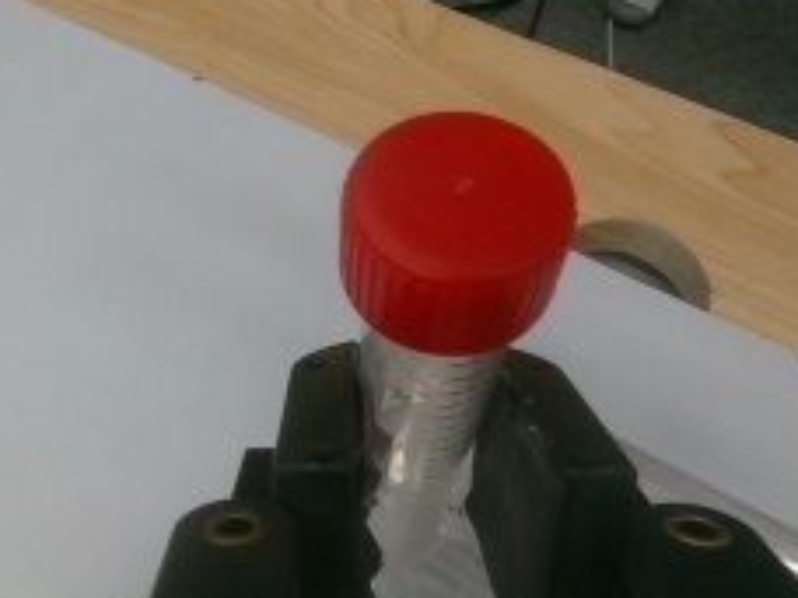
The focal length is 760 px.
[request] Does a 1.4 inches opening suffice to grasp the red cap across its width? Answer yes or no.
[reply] yes
